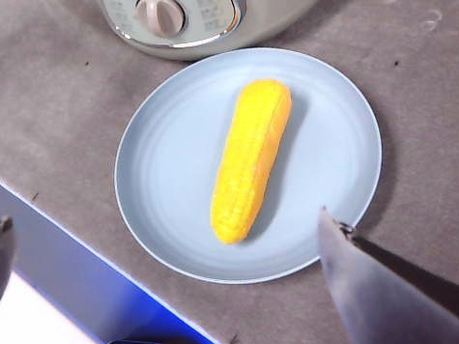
For 'the gripper does not have the corn on its ___ side' to be inaccurate in the camera view, which word goes in the blank, right or left?
(A) left (B) right
=> (B)
If this photo were printed as a transparency, would the plate at (329, 160) appear on the right or left when viewed face-down?
(A) right (B) left
=> (B)
Which image direction, left or right, takes a centred tool away from the plate at (329, 160)?
(A) left (B) right
=> (A)
